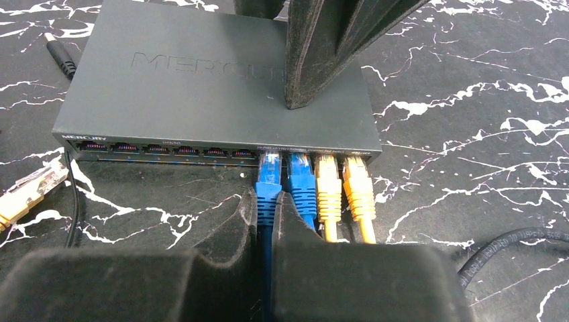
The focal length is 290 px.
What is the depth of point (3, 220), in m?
0.117
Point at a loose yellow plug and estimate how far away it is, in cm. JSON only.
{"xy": [27, 191], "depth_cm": 12.6}
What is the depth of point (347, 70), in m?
0.182
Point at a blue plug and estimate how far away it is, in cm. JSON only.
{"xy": [270, 176], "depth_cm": 14.5}
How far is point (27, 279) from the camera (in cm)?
3.1
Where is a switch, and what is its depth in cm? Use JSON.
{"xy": [201, 80], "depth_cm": 15.5}
